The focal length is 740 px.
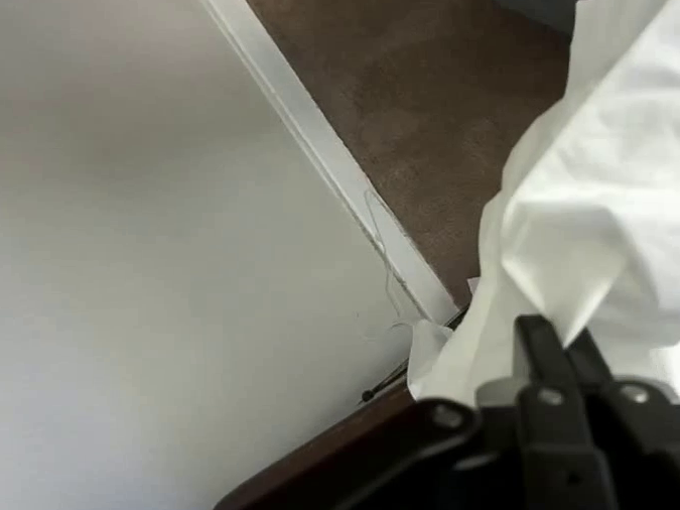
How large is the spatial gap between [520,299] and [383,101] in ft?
3.854

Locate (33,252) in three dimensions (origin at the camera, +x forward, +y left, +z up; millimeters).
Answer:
(912, 355, 2)

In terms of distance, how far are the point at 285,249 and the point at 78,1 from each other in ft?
1.592

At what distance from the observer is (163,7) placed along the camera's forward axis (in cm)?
130.2

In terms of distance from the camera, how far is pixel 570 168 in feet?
0.509

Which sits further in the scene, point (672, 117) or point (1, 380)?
point (1, 380)

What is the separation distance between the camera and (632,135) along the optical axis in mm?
155

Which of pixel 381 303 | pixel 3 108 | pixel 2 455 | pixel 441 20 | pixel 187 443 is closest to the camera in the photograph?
pixel 2 455

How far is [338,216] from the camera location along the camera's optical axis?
1.320 m

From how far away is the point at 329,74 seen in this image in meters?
1.345

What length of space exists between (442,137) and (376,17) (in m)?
0.228

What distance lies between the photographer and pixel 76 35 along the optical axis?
1140 millimetres

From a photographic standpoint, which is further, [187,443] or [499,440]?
[187,443]

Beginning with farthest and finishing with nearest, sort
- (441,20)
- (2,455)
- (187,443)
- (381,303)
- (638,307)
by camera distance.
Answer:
(381,303)
(441,20)
(187,443)
(2,455)
(638,307)

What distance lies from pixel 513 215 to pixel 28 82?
3.338 ft

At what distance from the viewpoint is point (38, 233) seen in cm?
92.9

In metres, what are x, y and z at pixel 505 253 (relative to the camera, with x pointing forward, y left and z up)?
(0.158, -0.036, 0.000)

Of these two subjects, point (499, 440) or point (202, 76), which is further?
point (202, 76)

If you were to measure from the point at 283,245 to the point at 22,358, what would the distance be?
45.0 centimetres

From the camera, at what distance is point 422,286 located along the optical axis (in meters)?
1.339

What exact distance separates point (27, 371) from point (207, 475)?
23.2 cm

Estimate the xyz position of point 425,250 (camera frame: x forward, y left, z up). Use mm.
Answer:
(1358, -160, 8)

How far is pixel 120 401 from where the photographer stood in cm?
87.7
